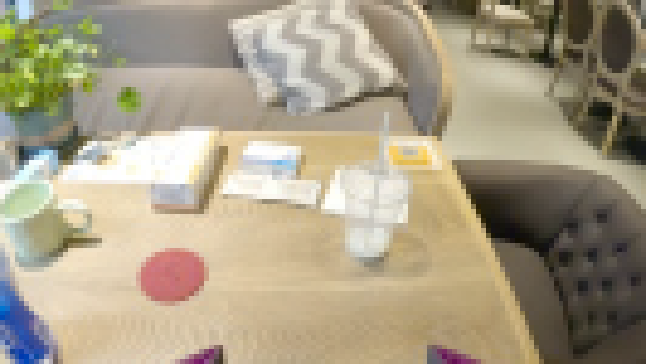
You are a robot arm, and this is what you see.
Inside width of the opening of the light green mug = 8.9 cm
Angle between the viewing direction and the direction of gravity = 54 deg
